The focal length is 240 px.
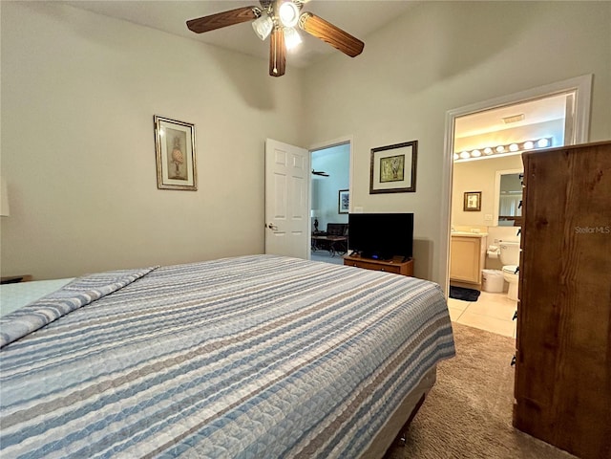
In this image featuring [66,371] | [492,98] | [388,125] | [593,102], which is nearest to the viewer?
[66,371]

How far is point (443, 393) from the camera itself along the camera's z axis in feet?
5.04

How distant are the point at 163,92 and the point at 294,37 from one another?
1567 mm

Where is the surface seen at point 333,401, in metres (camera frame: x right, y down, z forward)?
(0.07, 0.40, 0.57)

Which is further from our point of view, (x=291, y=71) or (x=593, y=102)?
(x=291, y=71)

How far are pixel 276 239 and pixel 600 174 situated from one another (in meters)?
2.95

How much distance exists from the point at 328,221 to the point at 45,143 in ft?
22.7

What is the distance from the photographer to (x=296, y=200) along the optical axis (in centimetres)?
369

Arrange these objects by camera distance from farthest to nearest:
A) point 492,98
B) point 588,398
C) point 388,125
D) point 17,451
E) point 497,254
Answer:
point 497,254 > point 388,125 > point 492,98 > point 588,398 > point 17,451

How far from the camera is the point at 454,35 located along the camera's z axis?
7.85 ft

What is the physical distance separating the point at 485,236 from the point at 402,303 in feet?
11.6

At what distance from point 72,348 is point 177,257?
222cm

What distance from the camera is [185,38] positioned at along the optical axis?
2682 mm

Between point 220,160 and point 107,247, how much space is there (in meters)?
1.49

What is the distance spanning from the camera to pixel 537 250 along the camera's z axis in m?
1.22

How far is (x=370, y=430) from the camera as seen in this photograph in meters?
0.67

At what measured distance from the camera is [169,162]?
2646 millimetres

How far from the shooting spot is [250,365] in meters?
0.58

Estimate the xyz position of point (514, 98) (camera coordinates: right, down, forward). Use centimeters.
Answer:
(181, -114, 211)

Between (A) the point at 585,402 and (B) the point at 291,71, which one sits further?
(B) the point at 291,71

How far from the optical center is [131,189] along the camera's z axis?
95.9 inches

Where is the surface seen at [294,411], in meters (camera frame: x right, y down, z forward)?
(-0.02, 0.37, 0.49)

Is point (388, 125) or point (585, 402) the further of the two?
point (388, 125)
